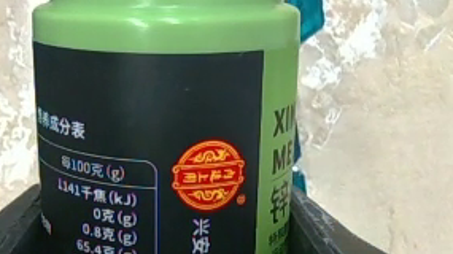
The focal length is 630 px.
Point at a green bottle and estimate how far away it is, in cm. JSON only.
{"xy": [161, 130], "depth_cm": 9.8}
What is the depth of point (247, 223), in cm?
10.6
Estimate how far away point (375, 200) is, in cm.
32.7
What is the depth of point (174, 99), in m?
0.096
